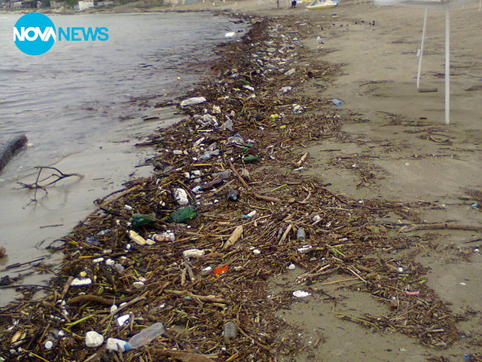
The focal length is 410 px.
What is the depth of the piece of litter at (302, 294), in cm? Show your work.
Edge pixels: (292, 294), (311, 294)
Real size ≈ 12.4 cm
Apparent size = 311 − 292 = 19 px
Depth = focal length × real size ÷ apparent size = 410 × 12.4 ÷ 19 = 267.6 cm
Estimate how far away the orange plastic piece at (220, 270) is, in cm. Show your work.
Edge pixels: (212, 273), (228, 266)
Real size ≈ 12.6 cm
Apparent size = √((228 − 212)² + (273 − 266)²) = 17 px
Depth = focal length × real size ÷ apparent size = 410 × 12.6 ÷ 17 = 303.9 cm
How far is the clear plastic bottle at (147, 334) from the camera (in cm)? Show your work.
Edge pixels: (125, 349), (163, 324)
Real size ≈ 28.2 cm
Apparent size = √((163 − 125)² + (349 − 324)²) = 45 px
Depth = focal length × real size ÷ apparent size = 410 × 28.2 ÷ 45 = 256.9 cm
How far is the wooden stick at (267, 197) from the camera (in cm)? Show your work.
Edge pixels: (252, 194), (280, 201)
Real size ≈ 28.0 cm
Apparent size = √((280 − 252)² + (201 − 194)²) = 29 px
Depth = focal length × real size ÷ apparent size = 410 × 28.0 ÷ 29 = 395.9 cm
